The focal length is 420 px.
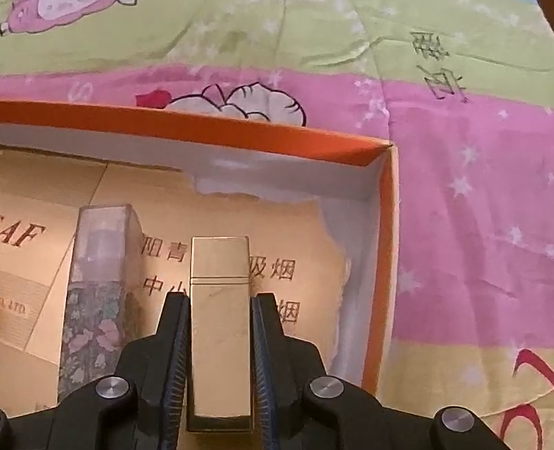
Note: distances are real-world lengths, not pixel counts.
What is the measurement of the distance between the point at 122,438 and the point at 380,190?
105 millimetres

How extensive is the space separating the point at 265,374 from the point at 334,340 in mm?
52

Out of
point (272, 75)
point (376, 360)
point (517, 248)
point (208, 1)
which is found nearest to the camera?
point (376, 360)

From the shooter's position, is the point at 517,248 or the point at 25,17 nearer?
the point at 517,248

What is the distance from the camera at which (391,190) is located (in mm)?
126

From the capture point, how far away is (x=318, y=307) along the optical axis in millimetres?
137

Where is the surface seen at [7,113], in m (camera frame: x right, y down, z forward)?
(-0.115, -0.048, 0.152)

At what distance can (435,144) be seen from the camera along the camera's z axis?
0.589ft

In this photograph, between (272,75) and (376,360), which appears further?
(272,75)

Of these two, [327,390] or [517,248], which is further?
[517,248]

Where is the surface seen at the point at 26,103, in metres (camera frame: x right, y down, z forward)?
(-0.101, -0.049, 0.146)

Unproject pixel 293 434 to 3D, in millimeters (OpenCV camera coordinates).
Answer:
(4, 38, 71)

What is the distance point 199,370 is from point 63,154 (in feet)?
0.389

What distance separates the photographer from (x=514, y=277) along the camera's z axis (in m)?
0.147

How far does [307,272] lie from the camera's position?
143 millimetres

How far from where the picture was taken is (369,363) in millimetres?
108

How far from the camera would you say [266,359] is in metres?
0.090

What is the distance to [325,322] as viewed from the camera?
0.135 metres

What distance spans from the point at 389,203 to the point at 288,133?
41 millimetres

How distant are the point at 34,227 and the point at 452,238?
0.165 meters

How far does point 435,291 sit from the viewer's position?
0.145m

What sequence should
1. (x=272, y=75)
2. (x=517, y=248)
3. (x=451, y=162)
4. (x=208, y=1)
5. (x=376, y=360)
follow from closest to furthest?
1. (x=376, y=360)
2. (x=517, y=248)
3. (x=451, y=162)
4. (x=272, y=75)
5. (x=208, y=1)

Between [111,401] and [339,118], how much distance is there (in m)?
0.153
